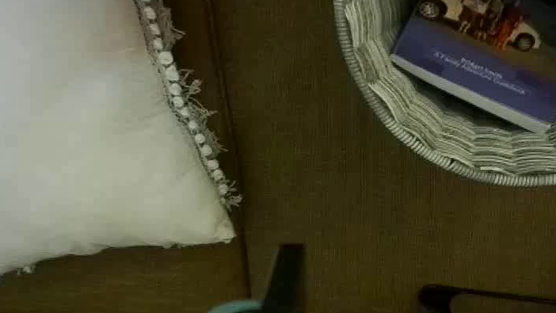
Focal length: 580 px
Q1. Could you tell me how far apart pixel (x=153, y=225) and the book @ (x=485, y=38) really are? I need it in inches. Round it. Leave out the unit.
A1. 18

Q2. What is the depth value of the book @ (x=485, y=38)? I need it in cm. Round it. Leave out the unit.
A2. 60

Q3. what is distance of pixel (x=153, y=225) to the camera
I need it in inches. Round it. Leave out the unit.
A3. 30

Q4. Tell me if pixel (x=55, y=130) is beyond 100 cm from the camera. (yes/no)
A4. no

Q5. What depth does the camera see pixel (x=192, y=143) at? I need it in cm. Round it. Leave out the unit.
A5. 77

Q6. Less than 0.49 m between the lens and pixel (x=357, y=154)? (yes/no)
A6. no

